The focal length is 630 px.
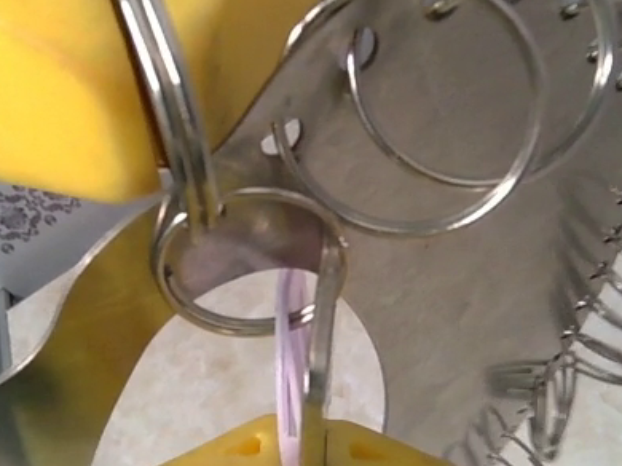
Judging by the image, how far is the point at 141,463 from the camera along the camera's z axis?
49.2cm

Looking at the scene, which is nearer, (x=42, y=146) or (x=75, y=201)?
(x=42, y=146)

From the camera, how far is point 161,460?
0.49m

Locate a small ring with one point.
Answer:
(212, 291)

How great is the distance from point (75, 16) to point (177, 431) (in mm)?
495

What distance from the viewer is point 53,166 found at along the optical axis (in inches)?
2.20

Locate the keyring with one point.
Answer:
(485,206)

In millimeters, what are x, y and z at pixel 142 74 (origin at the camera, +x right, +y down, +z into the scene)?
(-13, -12, 46)

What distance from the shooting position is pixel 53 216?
738mm

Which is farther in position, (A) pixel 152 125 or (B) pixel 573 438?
(B) pixel 573 438

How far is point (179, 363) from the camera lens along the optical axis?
0.55 m

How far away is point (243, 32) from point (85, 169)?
1.8 cm

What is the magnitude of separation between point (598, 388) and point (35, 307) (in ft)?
1.89

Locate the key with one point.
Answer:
[326, 339]

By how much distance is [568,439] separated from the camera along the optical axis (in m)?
0.38

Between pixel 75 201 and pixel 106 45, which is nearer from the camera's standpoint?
pixel 106 45

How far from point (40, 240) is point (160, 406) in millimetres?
324

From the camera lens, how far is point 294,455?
0.08 metres

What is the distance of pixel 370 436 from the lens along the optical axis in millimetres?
84

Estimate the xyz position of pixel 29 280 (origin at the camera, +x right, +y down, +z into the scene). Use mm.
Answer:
(-343, 57, 759)
